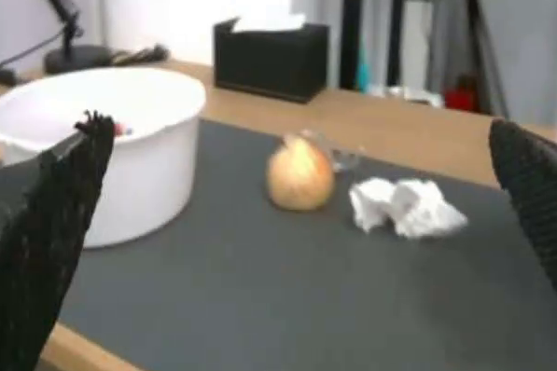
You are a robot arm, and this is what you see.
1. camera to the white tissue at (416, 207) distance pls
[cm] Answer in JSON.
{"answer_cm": 46.6}
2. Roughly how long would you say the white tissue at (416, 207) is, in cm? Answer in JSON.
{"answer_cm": 10.6}
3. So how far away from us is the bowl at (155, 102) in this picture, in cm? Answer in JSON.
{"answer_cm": 61.1}
